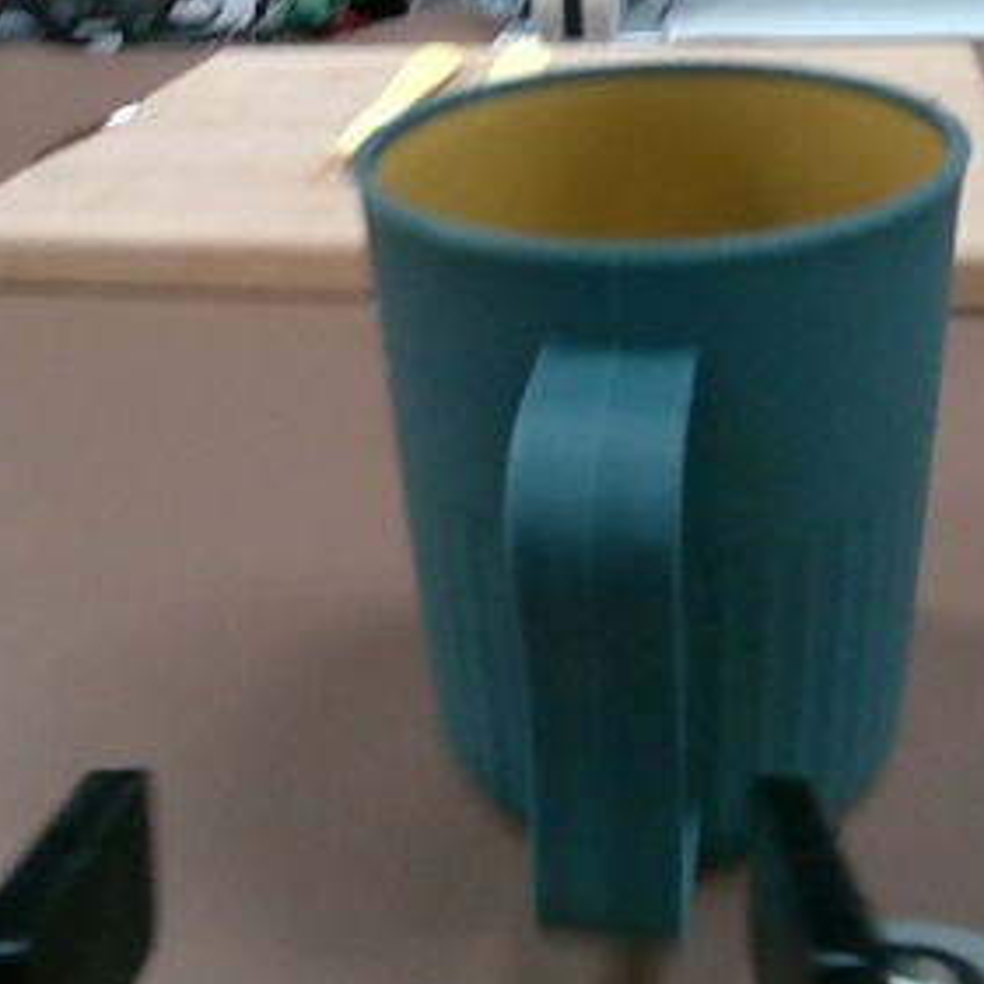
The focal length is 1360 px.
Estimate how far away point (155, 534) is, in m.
0.28
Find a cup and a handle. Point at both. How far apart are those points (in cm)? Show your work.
Cup: at (667, 278), depth ≈ 14.8 cm
Handle: at (597, 456), depth ≈ 14.1 cm
Offset in the image plane ≈ 2.1 cm
Depth offset = 14.8 − 14.1 = 0.7 cm
Distance = √(offset in the image plane² + depth offset²) = √(2.1² + 0.7²) = 2.2 cm
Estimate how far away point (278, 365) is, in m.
0.35
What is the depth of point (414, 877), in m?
0.19
